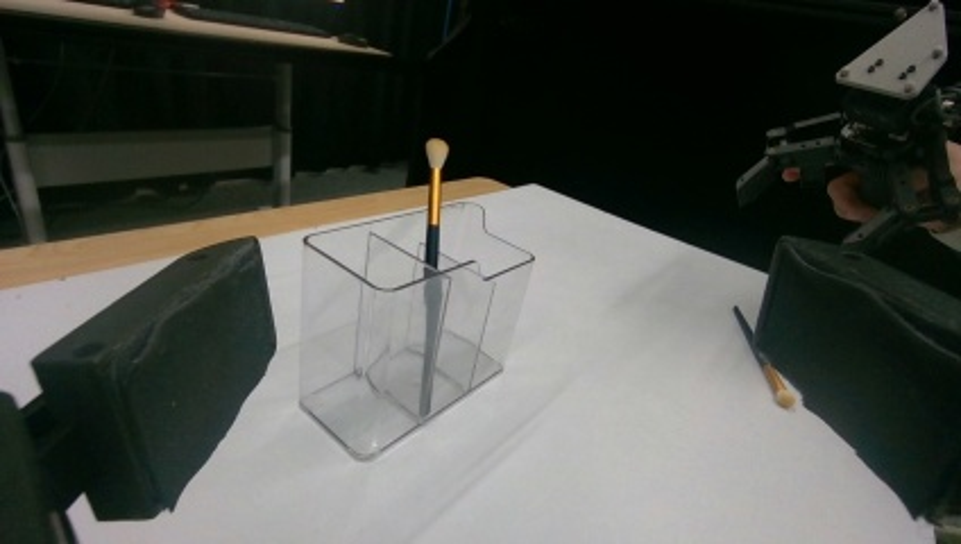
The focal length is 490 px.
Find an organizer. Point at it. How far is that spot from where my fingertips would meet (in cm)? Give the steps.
Where the fingertips would meet: pixel (502, 251), depth ≈ 10.8 cm
Organizer: pixel (409, 323), depth ≈ 22.6 cm
Forward = object depth − fingertip depth = 22.6 − 10.8 = 11.8 cm
Right of the fingertips ≈ -3.7 cm
Down from the fingertips ≈ 2.8 cm
Distance = √(forward² + right² + down²) = √(11.8² + (-3.7)² + 2.8²) = 12.7 cm
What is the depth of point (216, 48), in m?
1.038
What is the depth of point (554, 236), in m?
0.598
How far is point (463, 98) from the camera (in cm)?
148.9
